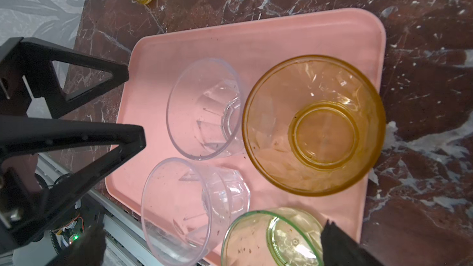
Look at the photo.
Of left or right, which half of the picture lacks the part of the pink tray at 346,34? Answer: left
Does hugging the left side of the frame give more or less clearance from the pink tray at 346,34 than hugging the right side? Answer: more
